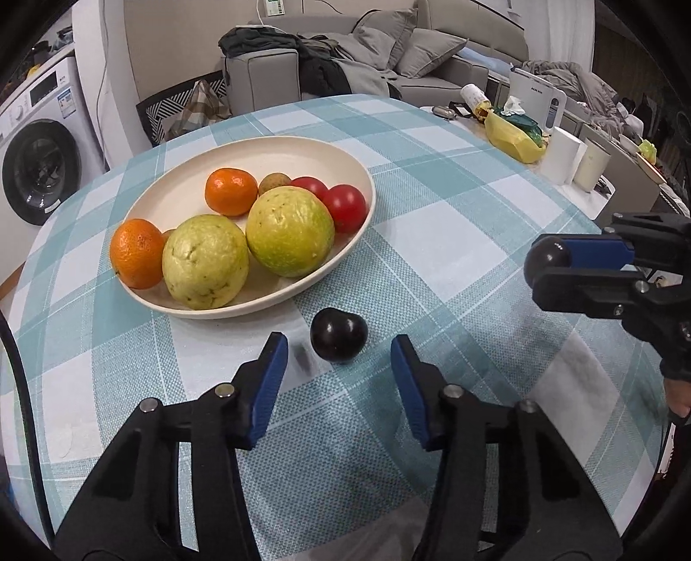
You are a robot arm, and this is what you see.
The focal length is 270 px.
(1) What depth would a depth sensor at the camera report for the dark plum at pixel (339,335)? Measure in inches. Answer in JSON.
Solution: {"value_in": 5.3}
(2) What depth would a depth sensor at the camera report for the counter at pixel (432,242)? Measure in inches. Answer in JSON.
Solution: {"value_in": 8.6}
(3) What depth would a depth sensor at the camera report for the cream bowl at pixel (173,190)? Measure in inches. Answer in JSON.
Solution: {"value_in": 9.7}
